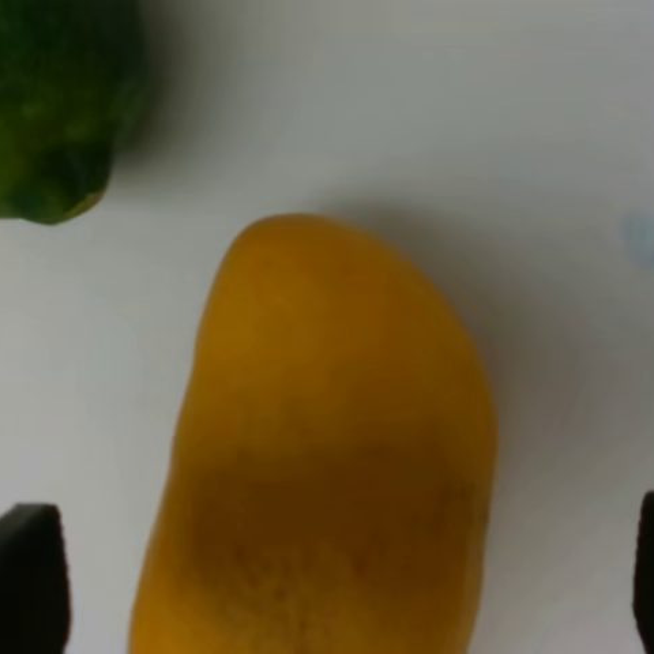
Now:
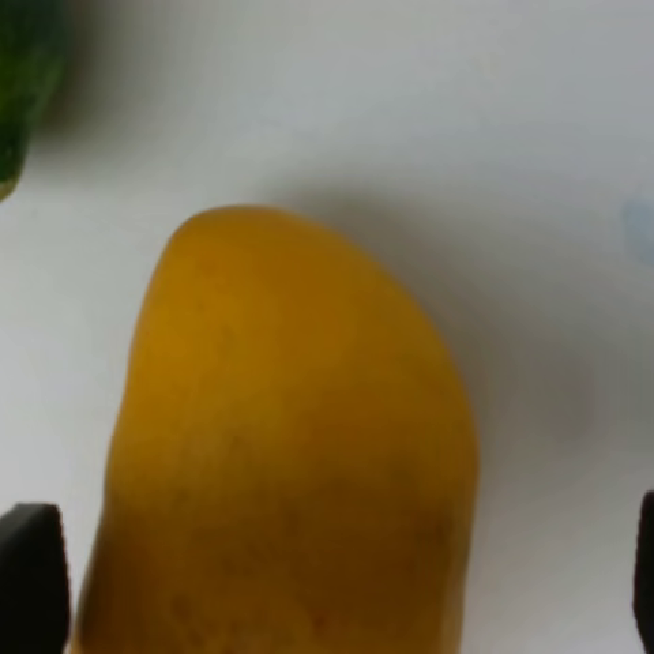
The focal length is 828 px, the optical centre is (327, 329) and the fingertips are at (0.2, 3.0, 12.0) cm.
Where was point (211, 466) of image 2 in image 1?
[268, 430]
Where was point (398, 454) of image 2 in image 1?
[428, 419]
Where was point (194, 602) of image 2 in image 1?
[252, 546]
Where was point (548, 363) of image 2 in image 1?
[559, 356]
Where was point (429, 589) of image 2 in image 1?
[453, 539]
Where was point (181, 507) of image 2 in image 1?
[242, 464]
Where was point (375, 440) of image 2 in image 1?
[408, 406]
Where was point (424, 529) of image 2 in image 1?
[449, 488]
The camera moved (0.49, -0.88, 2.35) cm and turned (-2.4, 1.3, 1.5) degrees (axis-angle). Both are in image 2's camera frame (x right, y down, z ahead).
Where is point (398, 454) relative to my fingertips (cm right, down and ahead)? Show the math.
Same point in image 1: (428, 419)
Lens distortion: small
With the camera's turn undone = (428, 419) rotated by (2.4, -1.3, -1.5) degrees = (411, 381)
Parallax in y = 381 - 454 = -73 px
Pixels from centre = 381 - 329 = 52 px
Depth = (focal length × move down - pixels from centre × move ahead) / parallax = (828 × (-0.88) - 52 × 2.35) / (-73) = (-728.64 - 122.2) / (-73) = -850.84 / (-73) = 11.7 cm
Right of the camera = (x - centre x) × depth / focal length = (398 - 327) × 11.7 / 828 = 1.0 cm
Down from the camera = (y - centre y) × depth / focal length = (454 - 329) × 11.7 / 828 = 1.8 cm
From the fingertips = (right, down, depth) - fingertips = (1.0, 1.8, 11.7) - (0.2, 3.0, 12.0) = (0.8, -1.2, -0.3) cm
Between the fingers? maybe
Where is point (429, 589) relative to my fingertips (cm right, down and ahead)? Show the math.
Same point in image 1: (453, 539)
Lens distortion: small
With the camera's turn undone = (453, 539) rotated by (2.4, -1.3, -1.5) degrees = (438, 499)
Parallax in y = 499 - 589 = -90 px
Pixels from centre = 499 - 329 = 170 px
Depth = (focal length × move down - pixels from centre × move ahead) / parallax = (828 × (-0.88) - 170 × 2.35) / (-90) = (-728.64 - 399.5) / (-90) = -1128.14 / (-90) = 12.5 cm
Right of the camera = (x - centre x) × depth / focal length = (429 - 327) × 12.5 / 828 = 1.5 cm
Down from the camera = (y - centre y) × depth / focal length = (589 - 329) × 12.5 / 828 = 3.9 cm
From the fingertips = (right, down, depth) - fingertips = (1.5, 3.9, 12.5) - (0.2, 3.0, 12.0) = (1.3, 0.9, 0.5) cm
Between the fingers? maybe
